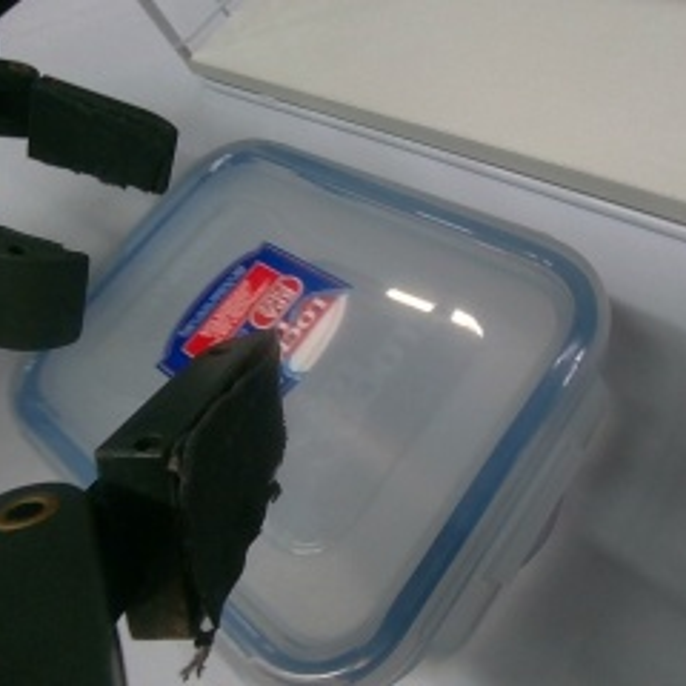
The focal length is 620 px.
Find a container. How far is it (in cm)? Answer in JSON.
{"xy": [435, 310], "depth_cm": 12.0}
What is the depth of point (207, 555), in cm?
6.9
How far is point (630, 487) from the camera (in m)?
0.14
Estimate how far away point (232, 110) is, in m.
0.27
